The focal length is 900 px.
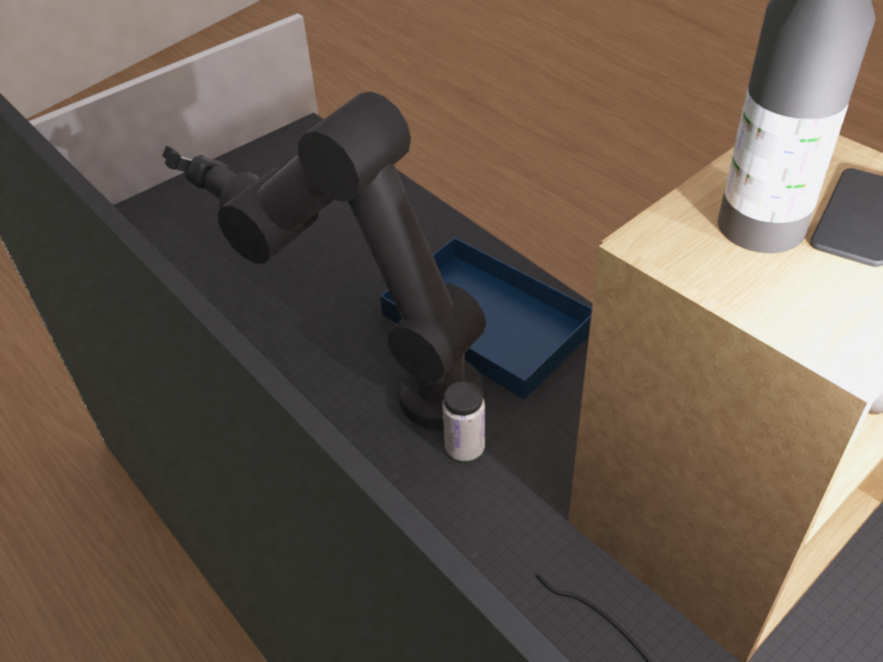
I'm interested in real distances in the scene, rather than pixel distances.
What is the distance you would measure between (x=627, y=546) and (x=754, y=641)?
0.193 m

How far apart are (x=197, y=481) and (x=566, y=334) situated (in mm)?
651

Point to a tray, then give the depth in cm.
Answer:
[513, 316], 157.4 cm

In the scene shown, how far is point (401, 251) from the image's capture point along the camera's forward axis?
1228 mm

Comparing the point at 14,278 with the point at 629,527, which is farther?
the point at 14,278

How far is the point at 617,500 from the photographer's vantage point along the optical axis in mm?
1150

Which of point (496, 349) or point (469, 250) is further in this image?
point (469, 250)

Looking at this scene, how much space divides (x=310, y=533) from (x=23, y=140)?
58.0 cm

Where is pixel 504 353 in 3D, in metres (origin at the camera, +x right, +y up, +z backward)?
(0.107, -0.039, -1.513)

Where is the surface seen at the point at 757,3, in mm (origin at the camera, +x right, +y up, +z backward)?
(1301, 1350, -3687)

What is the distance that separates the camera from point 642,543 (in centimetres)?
115.9

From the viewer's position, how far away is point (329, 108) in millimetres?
3250

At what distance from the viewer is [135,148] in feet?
5.962

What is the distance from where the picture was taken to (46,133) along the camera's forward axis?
1.676m

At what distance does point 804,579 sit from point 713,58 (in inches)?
104.22

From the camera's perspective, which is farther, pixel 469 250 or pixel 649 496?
pixel 469 250

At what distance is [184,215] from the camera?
1.817m

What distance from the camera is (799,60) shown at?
2.470 feet
